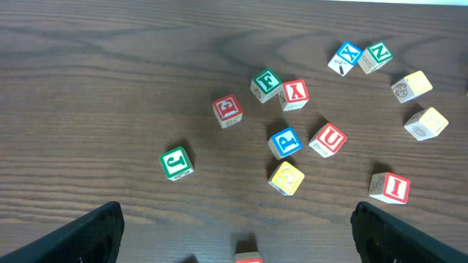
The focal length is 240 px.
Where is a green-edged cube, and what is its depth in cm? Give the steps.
Pixel: (174, 160)
Edge pixels: (170, 151), (182, 177)
Size in the image = sqrt((182 - 170)^2 + (177 - 151)^2) = 29 px
Actual size: about 3.5 cm
Depth = focal length * actual size / size in the image = 240 * 3.5 / 29 = 29.0 cm
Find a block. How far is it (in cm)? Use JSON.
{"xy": [389, 189], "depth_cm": 28.4}
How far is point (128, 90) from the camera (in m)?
0.338
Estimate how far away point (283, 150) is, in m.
0.292
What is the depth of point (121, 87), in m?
0.339
